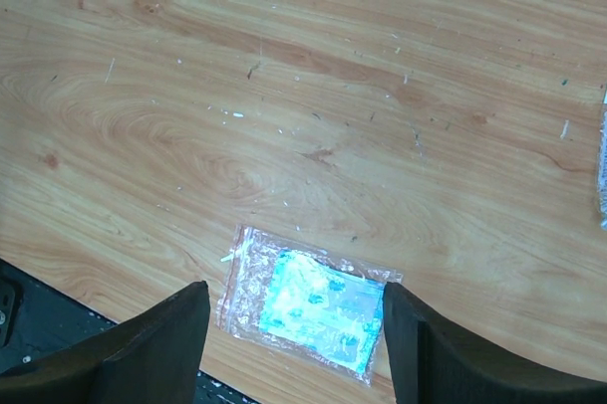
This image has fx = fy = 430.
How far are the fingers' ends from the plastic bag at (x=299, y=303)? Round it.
18 cm
